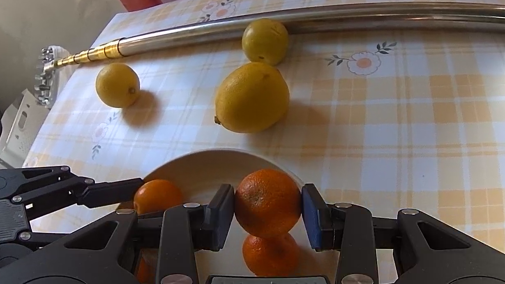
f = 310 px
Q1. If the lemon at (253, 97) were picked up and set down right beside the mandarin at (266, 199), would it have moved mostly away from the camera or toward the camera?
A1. toward the camera

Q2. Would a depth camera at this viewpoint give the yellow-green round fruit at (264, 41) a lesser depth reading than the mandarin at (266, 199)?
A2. no

